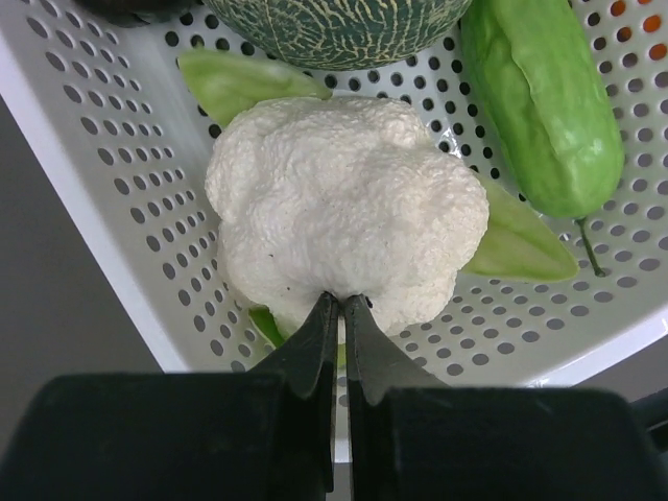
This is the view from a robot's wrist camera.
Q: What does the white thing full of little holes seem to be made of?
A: White plastic
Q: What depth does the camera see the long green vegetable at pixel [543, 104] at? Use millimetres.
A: About 170mm.
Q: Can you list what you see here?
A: I see a cauliflower, a long green vegetable, a round dark green netted item, something dark in the top corner, a white basket with holes and a black gripper.
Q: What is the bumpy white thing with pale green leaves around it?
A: It looks like a cauliflower.
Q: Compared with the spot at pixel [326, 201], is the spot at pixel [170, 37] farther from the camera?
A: yes
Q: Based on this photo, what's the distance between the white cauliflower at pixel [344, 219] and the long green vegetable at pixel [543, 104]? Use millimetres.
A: Straight line: 104mm.
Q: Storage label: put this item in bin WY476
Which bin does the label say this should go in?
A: Bin WY476
